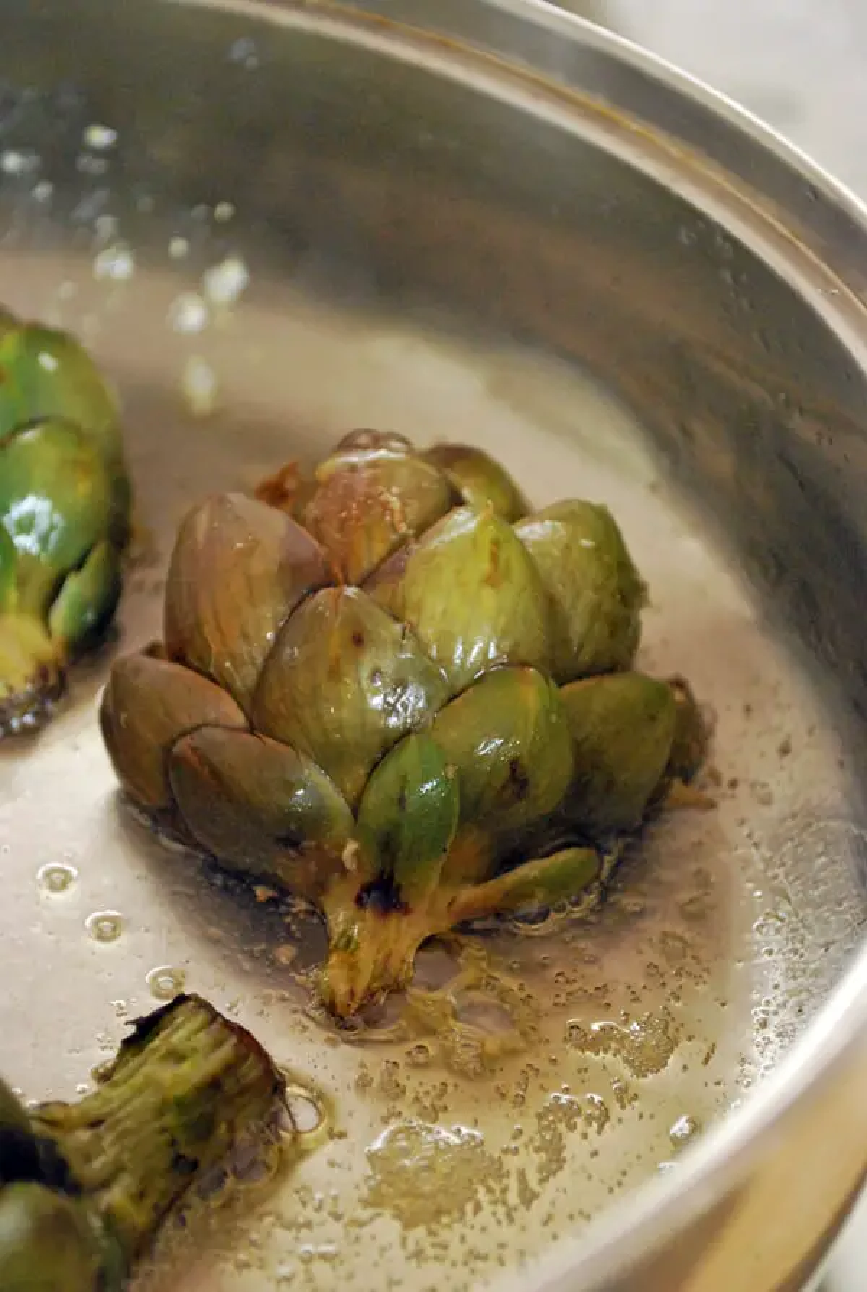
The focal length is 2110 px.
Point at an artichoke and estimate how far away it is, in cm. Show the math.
Position in the image: (399, 700)
Edge pixels: (117, 665), (702, 739)
Span in the image = √((702 − 117)² + (739 − 665)²) = 590 px
Real span ≈ 7.0 cm
Depth = focal length × real span / span in the image = 2110 × 7.0 / 590 = 25.0 cm
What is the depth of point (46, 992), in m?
0.261
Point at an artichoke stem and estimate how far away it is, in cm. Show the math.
Position in the image: (162, 1117)
Edge pixels: (90, 1204), (240, 1028)
Span in the image = √((240 − 90)² + (1204 − 1028)²) = 231 px
Real span ≈ 2.6 cm
Depth = focal length × real span / span in the image = 2110 × 2.6 / 231 = 23.7 cm
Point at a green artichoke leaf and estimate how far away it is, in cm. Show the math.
Position in the image: (346, 685)
Edge pixels: (351, 590), (351, 807)
Span in the image = 807 − 590 = 217 px
Real span ≈ 2.5 cm
Depth = focal length × real span / span in the image = 2110 × 2.5 / 217 = 24.3 cm
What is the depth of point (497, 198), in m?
0.324
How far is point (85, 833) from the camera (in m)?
0.277
